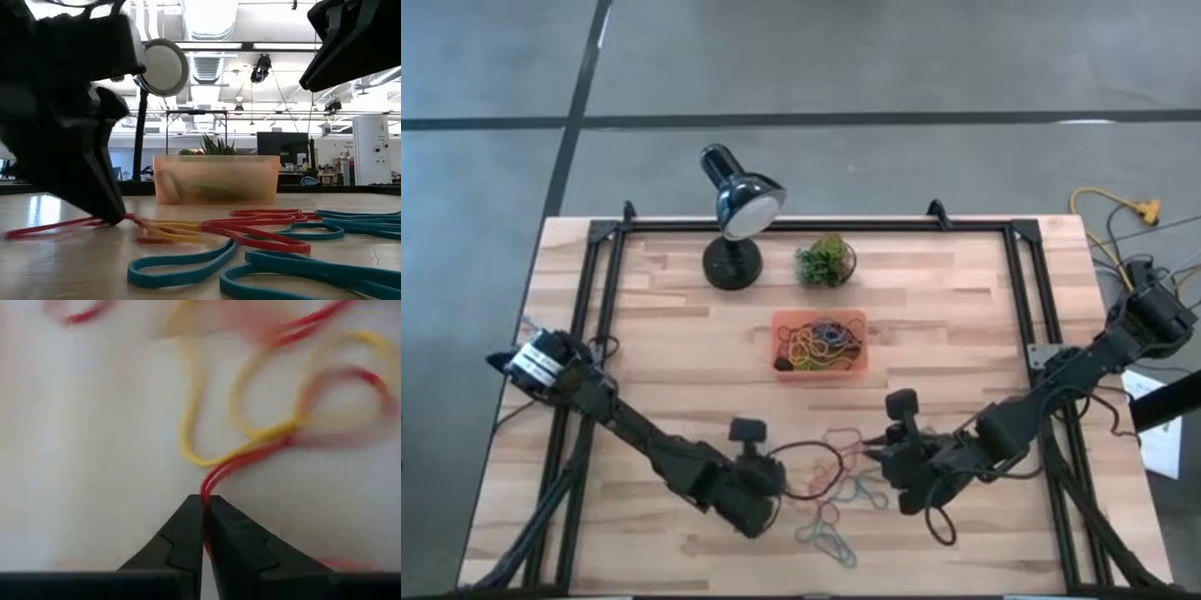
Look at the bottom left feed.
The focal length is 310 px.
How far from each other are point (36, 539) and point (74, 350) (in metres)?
0.084

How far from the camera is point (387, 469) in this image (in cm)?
10.1

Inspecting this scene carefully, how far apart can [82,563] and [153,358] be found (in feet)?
0.285

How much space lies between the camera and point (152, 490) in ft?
0.374

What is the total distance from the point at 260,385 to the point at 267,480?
0.035m

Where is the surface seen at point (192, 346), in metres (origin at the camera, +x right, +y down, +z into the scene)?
(-0.003, -0.042, 0.123)

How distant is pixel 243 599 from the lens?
0.066 meters

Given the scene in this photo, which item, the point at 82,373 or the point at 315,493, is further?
the point at 82,373

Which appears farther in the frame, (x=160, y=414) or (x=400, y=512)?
(x=160, y=414)

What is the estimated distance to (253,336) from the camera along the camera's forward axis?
11.8 centimetres

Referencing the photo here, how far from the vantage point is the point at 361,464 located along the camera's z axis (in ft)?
0.336

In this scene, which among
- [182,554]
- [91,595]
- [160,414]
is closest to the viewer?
[91,595]

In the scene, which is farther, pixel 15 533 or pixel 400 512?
pixel 15 533

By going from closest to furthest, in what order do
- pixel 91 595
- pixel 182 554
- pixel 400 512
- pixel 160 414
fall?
1. pixel 91 595
2. pixel 182 554
3. pixel 400 512
4. pixel 160 414

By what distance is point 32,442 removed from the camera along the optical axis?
129mm

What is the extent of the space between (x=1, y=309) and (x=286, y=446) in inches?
6.09

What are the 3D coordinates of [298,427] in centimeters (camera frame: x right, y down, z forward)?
(3.4, -0.8, 10.9)

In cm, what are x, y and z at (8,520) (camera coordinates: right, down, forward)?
(-8.2, 3.0, 12.4)

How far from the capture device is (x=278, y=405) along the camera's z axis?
0.366ft

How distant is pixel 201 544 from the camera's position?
0.070 metres

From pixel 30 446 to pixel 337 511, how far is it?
0.408 feet

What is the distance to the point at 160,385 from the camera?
122 mm
